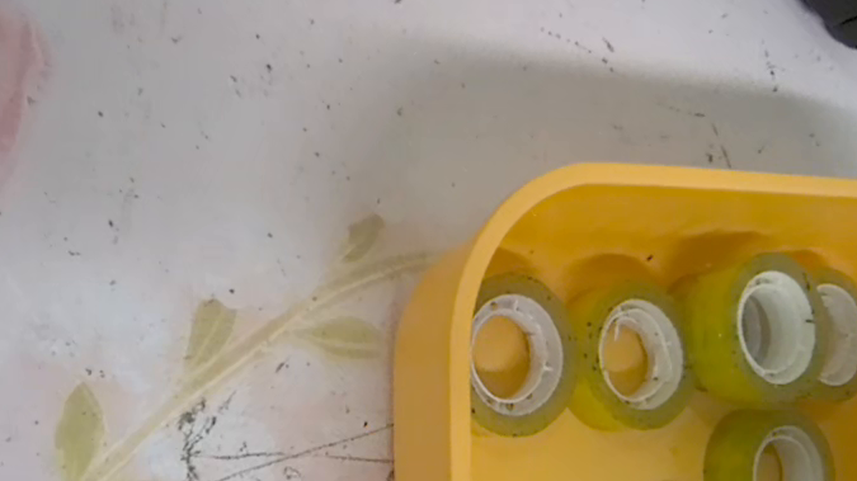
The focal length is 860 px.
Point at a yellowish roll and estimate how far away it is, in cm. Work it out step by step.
Position in the image: (745, 303)
Opposite edges: (739, 264), (766, 407)
Apparent span = sqrt((766 - 739)**2 + (407 - 264)**2) = 146 px
Actual span ~ 4.7 cm
Distance = focal length * actual span / apparent span = 860 * 4.7 / 146 = 27.7 cm
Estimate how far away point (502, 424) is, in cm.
27.4
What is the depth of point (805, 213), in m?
0.278
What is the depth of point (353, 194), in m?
0.270
